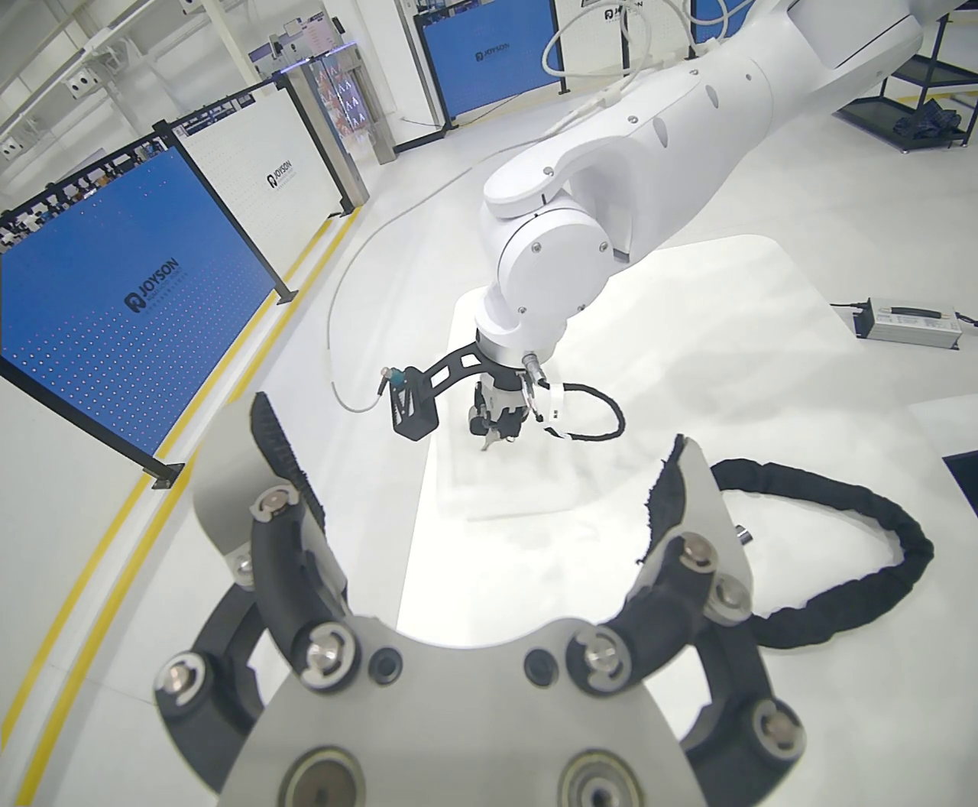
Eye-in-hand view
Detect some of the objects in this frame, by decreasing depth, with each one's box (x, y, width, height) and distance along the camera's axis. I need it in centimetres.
white partition panel: [351, 0, 91, 144]; 438.9 cm
blue partition panel: [422, 0, 137, 118]; 400.3 cm
white partition panel: [555, 0, 67, 73]; 378.9 cm
white partition panel: [182, 90, 160, 185]; 257.3 cm
blue partition panel: [0, 149, 273, 304]; 168.8 cm

